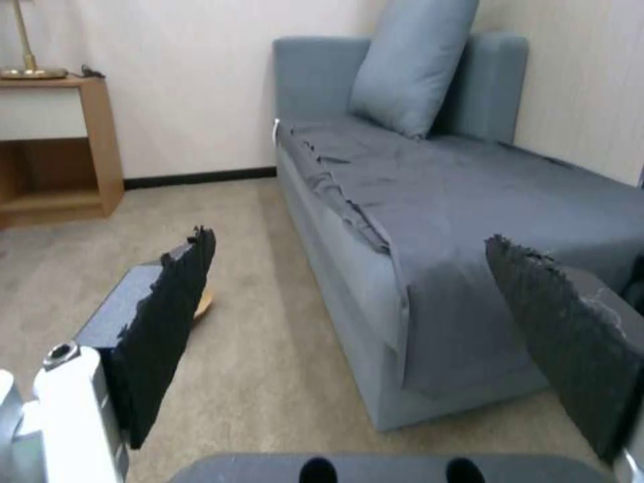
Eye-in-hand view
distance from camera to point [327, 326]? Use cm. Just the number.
93.6
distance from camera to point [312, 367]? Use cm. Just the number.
81.2
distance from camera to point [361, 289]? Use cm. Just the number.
59.6
